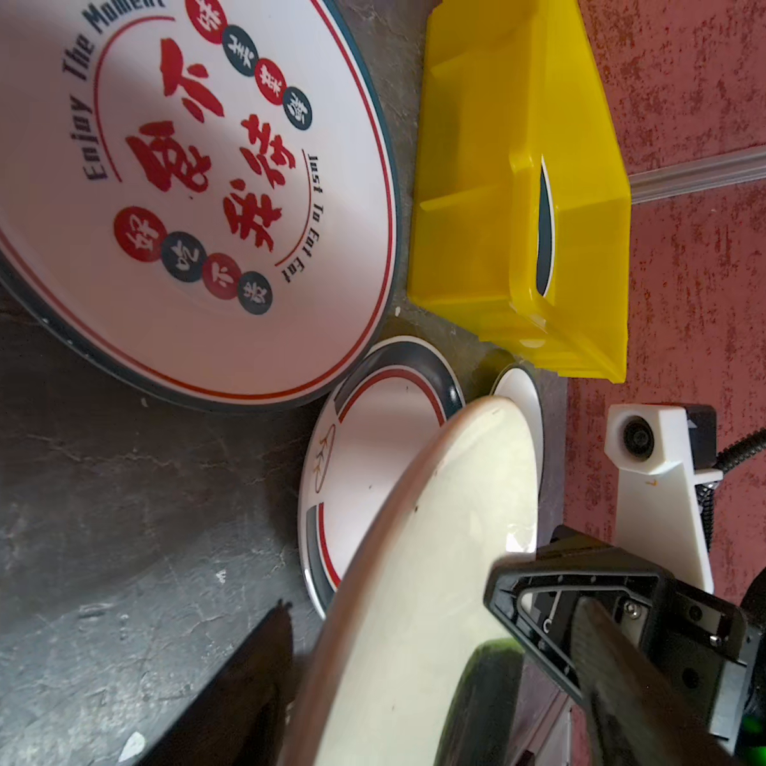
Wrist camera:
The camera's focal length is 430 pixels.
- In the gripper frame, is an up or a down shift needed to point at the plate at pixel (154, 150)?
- You'd move up.
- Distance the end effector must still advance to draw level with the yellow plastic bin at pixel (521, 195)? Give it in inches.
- About 8.4 in, forward only.
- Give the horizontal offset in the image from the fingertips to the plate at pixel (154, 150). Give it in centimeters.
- Just about 10.4 cm to the left.
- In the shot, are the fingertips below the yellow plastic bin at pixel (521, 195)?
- Yes.
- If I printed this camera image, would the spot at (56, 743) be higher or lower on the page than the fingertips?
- The spot at (56, 743) is lower in the camera image.
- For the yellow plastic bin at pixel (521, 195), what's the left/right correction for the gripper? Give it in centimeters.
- Probably 5.6 cm to the right.
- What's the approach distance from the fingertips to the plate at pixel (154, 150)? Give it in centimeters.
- Something like 12.3 cm.
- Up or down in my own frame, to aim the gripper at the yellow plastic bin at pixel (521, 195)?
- Move up.
